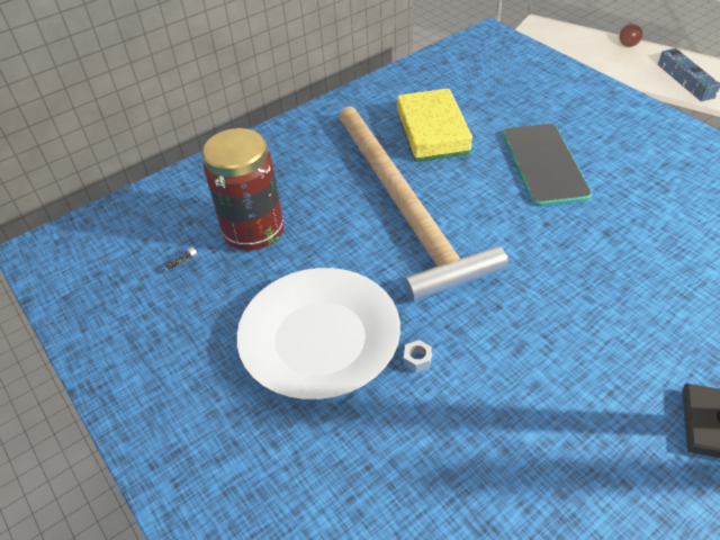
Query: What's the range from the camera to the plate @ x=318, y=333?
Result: approximately 0.673 metres
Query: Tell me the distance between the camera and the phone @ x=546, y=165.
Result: approximately 0.824 metres
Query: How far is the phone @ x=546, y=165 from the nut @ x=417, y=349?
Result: approximately 0.322 metres
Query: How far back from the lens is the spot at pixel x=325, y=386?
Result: approximately 0.620 metres
